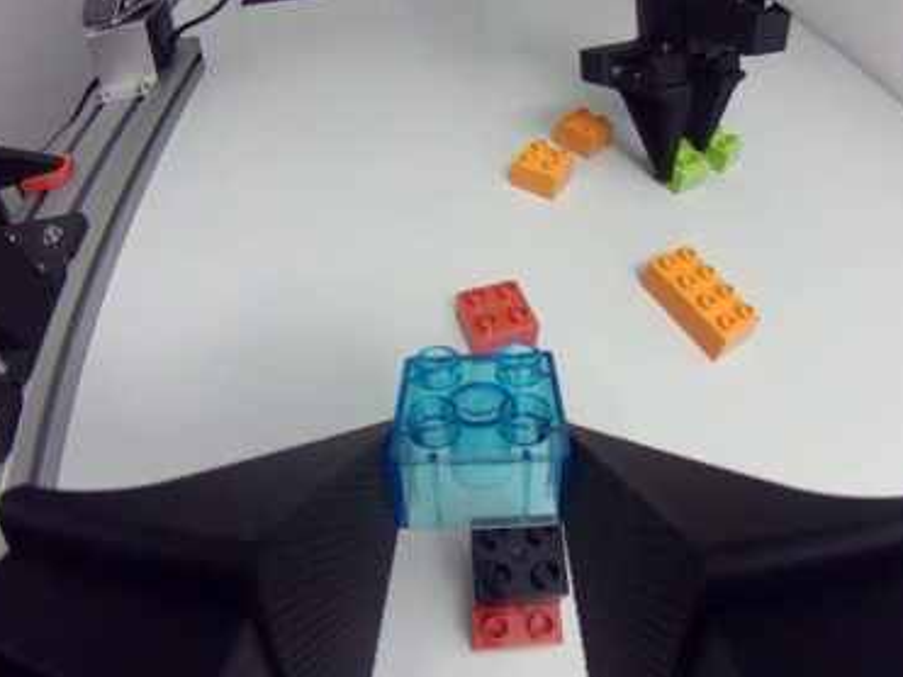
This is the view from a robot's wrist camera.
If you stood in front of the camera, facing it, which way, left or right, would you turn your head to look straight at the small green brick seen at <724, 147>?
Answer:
left
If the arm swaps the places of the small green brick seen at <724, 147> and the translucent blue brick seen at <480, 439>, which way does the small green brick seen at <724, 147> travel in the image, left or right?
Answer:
left
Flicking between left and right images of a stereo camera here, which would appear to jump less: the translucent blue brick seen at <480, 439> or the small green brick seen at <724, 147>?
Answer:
the small green brick
